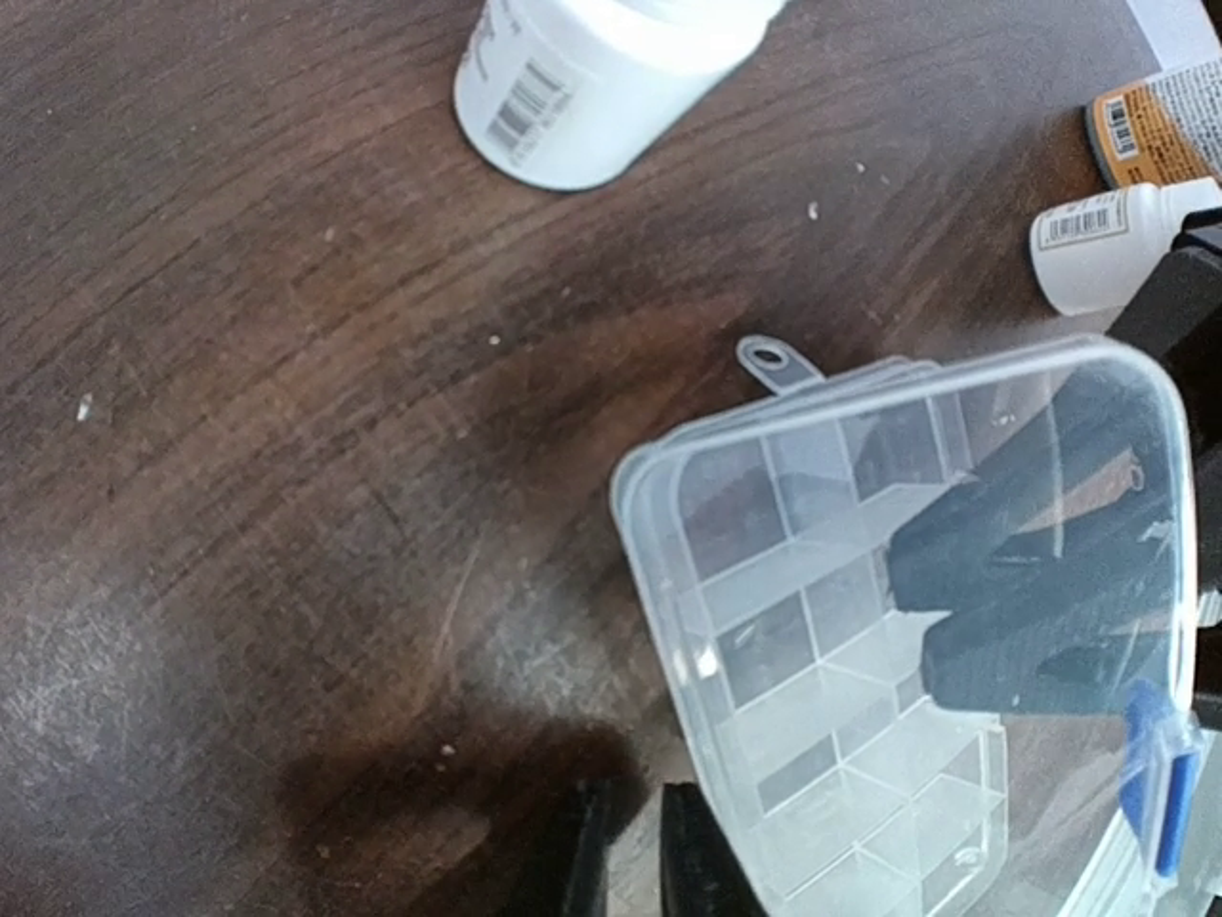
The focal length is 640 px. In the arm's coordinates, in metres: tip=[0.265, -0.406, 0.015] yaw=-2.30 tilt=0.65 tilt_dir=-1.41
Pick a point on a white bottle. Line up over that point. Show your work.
White bottle: pixel (566, 85)
Spot straight below the gripper: (621, 799)
Error right in the picture ≈ -0.021 m
Error up in the picture ≈ 0.099 m
Picture right, in the arm's axes = (cos(yaw), sin(yaw)) = (cos(-2.30), sin(-2.30)) = (-0.666, -0.746)
Picture up, in the arm's axes = (-sin(yaw), cos(yaw)) = (0.746, -0.666)
Move = error right · picture right + error up · picture up = -0.021 · (-0.666, -0.746) + 0.099 · (0.746, -0.666) = (0.088, -0.050) m
Goal = tip + move = (0.265, -0.406) + (0.088, -0.050) = (0.353, -0.456) m
Length of the move = √(0.088² + (-0.050)²) = 0.101 m
Lined up before moving (within 0.02 m)? 0.101 ≥ 0.02, so no
